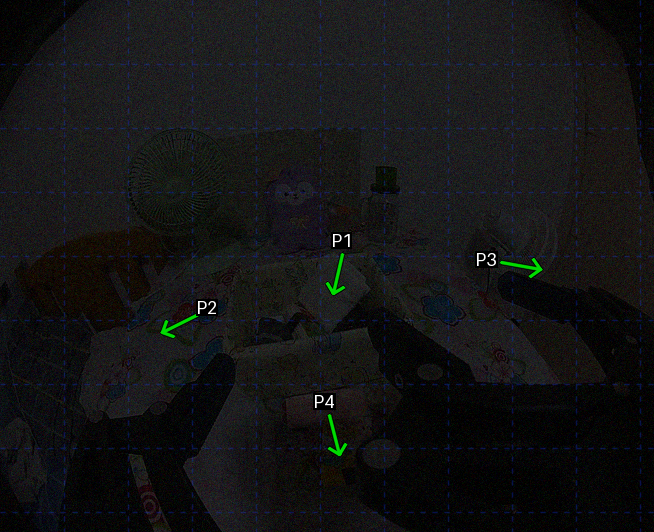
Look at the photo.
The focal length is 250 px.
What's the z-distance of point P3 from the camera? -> about 57.2 cm
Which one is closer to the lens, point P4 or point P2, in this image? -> point P4
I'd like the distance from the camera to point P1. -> about 32.6 cm
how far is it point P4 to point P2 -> about 35.3 cm
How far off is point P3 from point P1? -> about 69.5 cm
